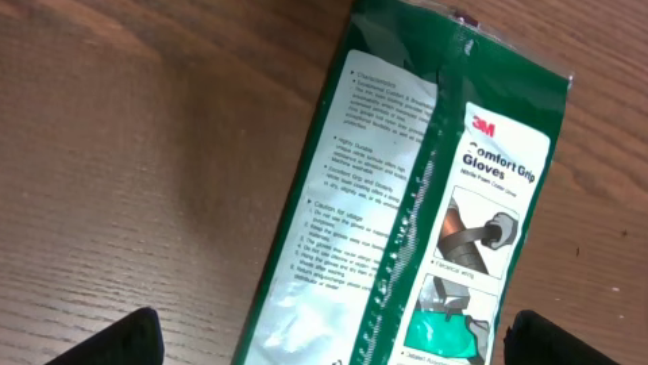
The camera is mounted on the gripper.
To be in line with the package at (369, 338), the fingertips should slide two centimetres to the right.
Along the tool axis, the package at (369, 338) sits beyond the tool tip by nine centimetres.
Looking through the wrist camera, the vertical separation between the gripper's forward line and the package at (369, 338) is nine centimetres down.
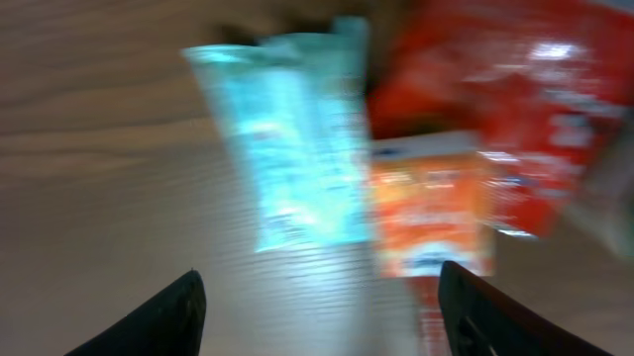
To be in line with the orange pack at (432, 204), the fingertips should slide five centimetres to the right.
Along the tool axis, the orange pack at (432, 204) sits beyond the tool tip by five centimetres.
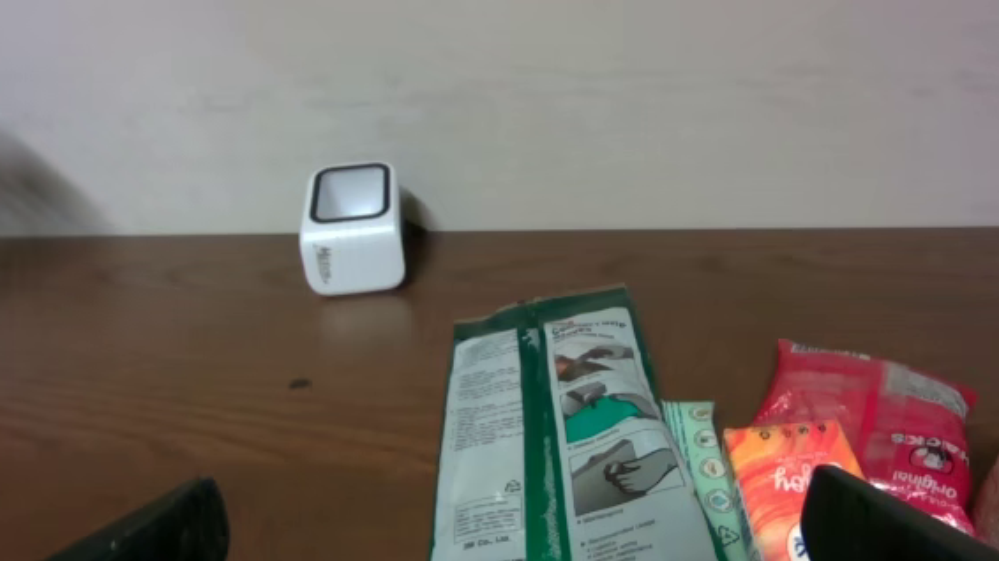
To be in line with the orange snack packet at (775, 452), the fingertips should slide twelve centimetres to the right.
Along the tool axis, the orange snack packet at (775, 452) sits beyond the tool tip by fourteen centimetres.
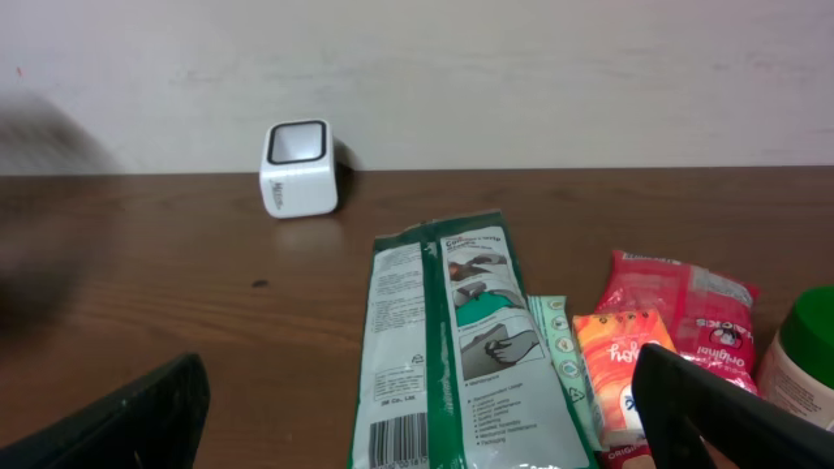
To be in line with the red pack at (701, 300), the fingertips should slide twenty centimetres to the right.
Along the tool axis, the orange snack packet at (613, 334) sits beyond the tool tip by fourteen centimetres.
